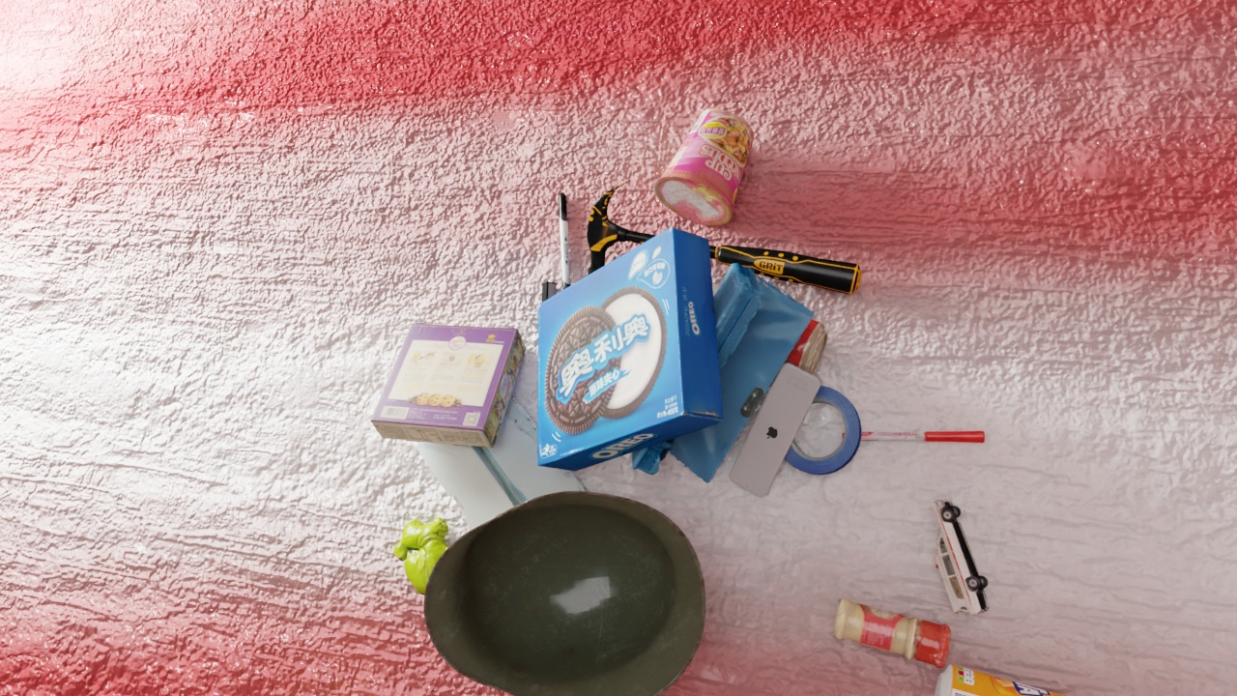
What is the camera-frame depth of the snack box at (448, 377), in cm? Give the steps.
Edge pixels: (384, 387), (514, 387)
True size across the view ~ 15.3 cm
Apparent size = 514 - 384 = 130 px
Focal length ~ 890 px
Depth = focal length * true size / apparent size = 890 * 15.3 / 130 = 104.7 cm
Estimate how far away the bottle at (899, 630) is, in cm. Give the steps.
Edge pixels: (835, 619), (949, 648)
True size across the view ~ 11.6 cm
Apparent size = sqrt((949 - 835)**2 + (648 - 619)**2) = 118 px
Depth = focal length * true size / apparent size = 890 * 11.6 / 118 = 87.5 cm
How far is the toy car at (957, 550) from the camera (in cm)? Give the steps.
Edge pixels: (936, 501), (976, 613)
True size across the view ~ 11.9 cm
Apparent size = sqrt((976 - 936)**2 + (613 - 501)**2) = 119 px
Depth = focal length * true size / apparent size = 890 * 11.9 / 119 = 89.0 cm
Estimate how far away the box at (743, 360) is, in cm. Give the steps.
Edge pixels: (762, 277), (650, 473)
True size across the view ~ 23.7 cm
Apparent size = sqrt((762 - 650)**2 + (473 - 277)**2) = 226 px
Depth = focal length * true size / apparent size = 890 * 23.7 / 226 = 93.3 cm
